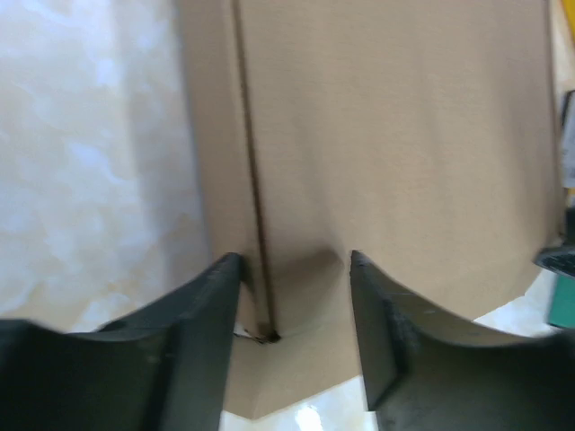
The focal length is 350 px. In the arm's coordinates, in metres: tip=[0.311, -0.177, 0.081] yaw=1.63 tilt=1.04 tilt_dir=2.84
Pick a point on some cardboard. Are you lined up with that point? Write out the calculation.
Cardboard: pixel (382, 127)
Where the gripper would land if it went straight down: (294, 261)
Offset right in the image ≈ 0.048 m
Offset up in the image ≈ 0.064 m
Image right, in the arm's axes = (cos(yaw), sin(yaw)) = (cos(1.63), sin(1.63)) = (-0.059, 0.998)
Image up, in the arm's axes = (-sin(yaw), cos(yaw)) = (-0.998, -0.059)
Move = offset right * image right + offset up * image up = 0.048 * (-0.059, 0.998) + 0.064 * (-0.998, -0.059) = (-0.067, 0.044) m
Target = tip + move = (0.311, -0.177) + (-0.067, 0.044) = (0.244, -0.133) m
Length of the move = sqrt((-0.067)^2 + 0.044^2) = 0.080 m
Lined up (within 0.02 m)? 0.080 >= 0.02, so no
